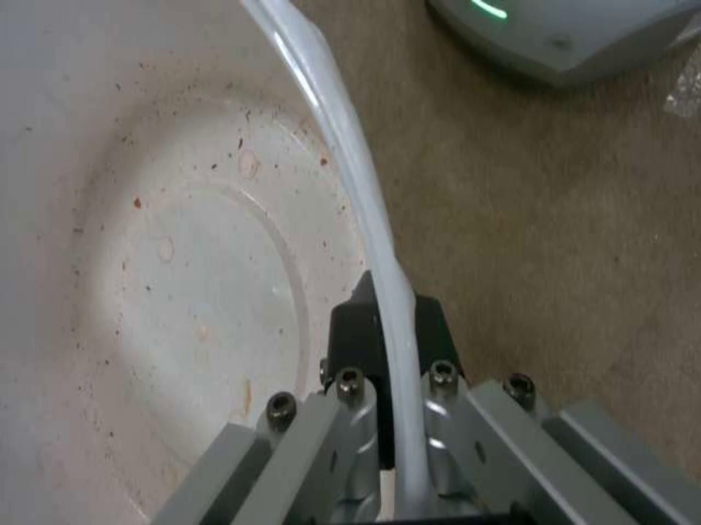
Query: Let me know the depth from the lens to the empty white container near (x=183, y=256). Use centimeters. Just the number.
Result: 19.5
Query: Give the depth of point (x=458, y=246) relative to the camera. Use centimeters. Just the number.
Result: 69.0
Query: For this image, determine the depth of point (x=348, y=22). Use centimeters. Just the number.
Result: 73.2
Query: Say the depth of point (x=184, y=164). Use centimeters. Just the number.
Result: 18.9
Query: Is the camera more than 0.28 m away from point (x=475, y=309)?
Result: yes
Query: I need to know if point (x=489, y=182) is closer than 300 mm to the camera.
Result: no
